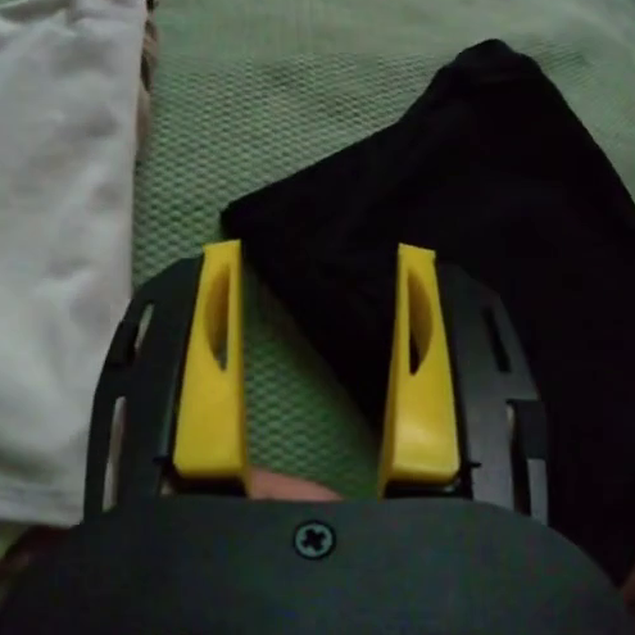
The spot at (308,58) lies at roughly 29.5 centimeters from the camera.
The spot at (406,17) lies at roughly 33.7 centimeters from the camera.
The spot at (81,276) lies at roughly 17.4 centimeters from the camera.
The spot at (449,27) lies at roughly 34.7 centimeters from the camera.
The spot at (30,370) lies at roughly 14.9 centimeters from the camera.
The spot at (408,30) lies at roughly 33.1 centimeters from the camera.
In the real scene, the spot at (261,253) and the spot at (449,27) are separated by 40.0 centimeters, point to point.
